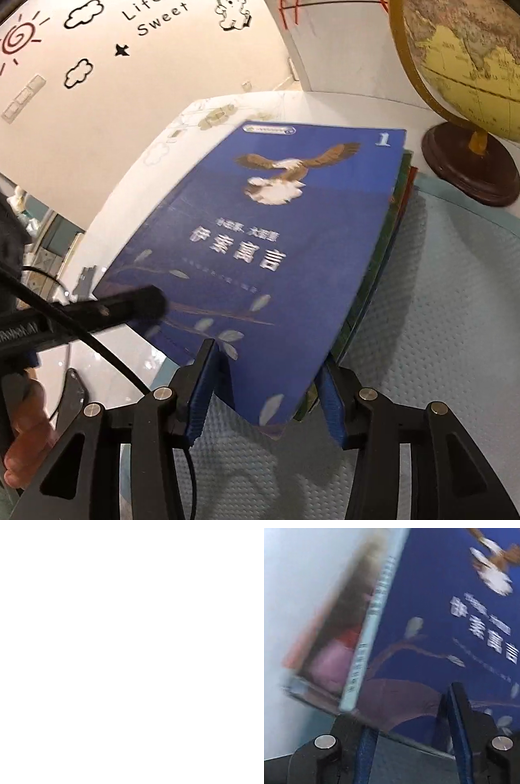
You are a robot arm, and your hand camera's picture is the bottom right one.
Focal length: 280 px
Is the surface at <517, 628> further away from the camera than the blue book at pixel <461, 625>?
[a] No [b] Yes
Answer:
[b] Yes
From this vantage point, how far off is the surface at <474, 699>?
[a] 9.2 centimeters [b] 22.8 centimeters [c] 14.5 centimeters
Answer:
[c] 14.5 centimeters
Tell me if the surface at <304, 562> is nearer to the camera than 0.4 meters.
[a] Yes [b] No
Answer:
[a] Yes
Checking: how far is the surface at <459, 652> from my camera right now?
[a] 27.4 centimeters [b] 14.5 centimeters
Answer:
[b] 14.5 centimeters
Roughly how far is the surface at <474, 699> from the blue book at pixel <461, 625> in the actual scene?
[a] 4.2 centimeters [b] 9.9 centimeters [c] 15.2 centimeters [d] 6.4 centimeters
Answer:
[a] 4.2 centimeters
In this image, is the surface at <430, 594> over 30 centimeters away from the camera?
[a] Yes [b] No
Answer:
[b] No
